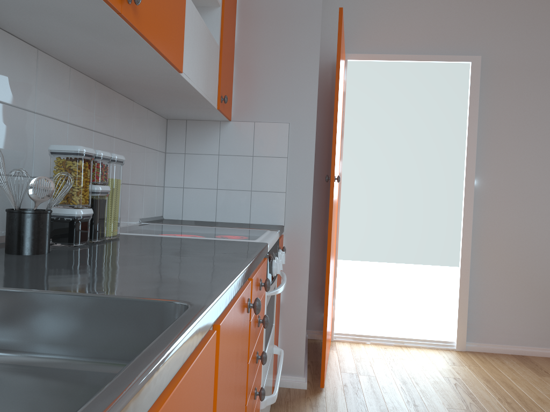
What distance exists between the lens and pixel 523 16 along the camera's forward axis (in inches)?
130

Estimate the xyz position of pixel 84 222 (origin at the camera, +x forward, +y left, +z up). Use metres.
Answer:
(1.26, 0.47, -0.06)

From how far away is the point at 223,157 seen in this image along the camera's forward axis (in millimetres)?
2579

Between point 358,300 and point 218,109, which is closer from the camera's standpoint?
point 218,109

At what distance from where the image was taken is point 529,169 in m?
3.29

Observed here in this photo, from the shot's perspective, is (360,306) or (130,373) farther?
(360,306)

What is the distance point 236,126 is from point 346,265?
1307cm

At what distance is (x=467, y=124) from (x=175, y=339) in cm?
327

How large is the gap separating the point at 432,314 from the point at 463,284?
620 cm

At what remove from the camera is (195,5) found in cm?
220

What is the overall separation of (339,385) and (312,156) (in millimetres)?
1260

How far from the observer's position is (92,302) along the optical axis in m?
0.69

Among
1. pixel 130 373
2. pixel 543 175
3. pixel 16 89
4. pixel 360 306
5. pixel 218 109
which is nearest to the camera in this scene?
pixel 130 373

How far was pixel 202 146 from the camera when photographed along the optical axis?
8.49 ft

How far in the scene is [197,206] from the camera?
8.51 ft

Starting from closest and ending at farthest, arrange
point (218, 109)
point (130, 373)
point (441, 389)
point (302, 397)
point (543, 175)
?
1. point (130, 373)
2. point (218, 109)
3. point (302, 397)
4. point (441, 389)
5. point (543, 175)

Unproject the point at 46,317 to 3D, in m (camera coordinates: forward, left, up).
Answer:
(0.70, 0.31, -0.17)

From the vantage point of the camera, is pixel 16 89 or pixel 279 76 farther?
pixel 279 76

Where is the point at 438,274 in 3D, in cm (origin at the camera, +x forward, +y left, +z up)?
(1408, -526, -220)

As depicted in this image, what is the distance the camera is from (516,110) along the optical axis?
3.30 meters

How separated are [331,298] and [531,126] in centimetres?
185

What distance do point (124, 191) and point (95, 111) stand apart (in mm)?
420

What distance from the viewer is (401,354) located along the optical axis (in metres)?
3.17
